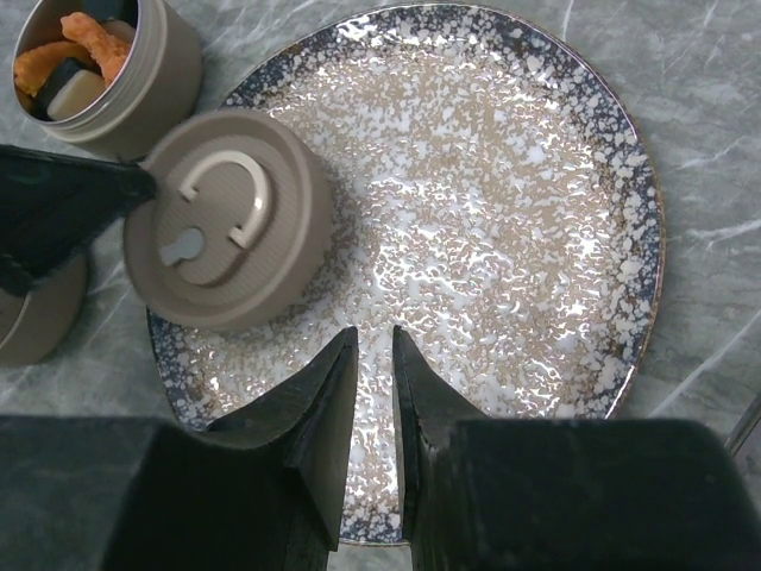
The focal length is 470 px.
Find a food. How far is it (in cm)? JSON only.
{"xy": [109, 50], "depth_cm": 28.6}
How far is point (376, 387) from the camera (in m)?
0.232
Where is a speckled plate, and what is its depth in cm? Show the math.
Pixel: (497, 231)
Edge pixels: (169, 396), (631, 123)
Apparent span = sqrt((631 - 169)**2 + (396 - 123)**2) = 537 px
Physical span ~ 27.0 cm
Depth = focal length * physical span / apparent span = 470 * 27.0 / 537 = 23.6 cm
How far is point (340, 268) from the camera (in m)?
0.251
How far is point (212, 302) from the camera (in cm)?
23.4
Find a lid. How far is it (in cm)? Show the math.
Pixel: (212, 249)
Edge pixels: (195, 326), (260, 113)
Apparent span = sqrt((260 - 195)**2 + (326 - 113)**2) = 223 px
Physical span ~ 11.1 cm
Depth = focal length * physical span / apparent span = 470 * 11.1 / 223 = 23.4 cm
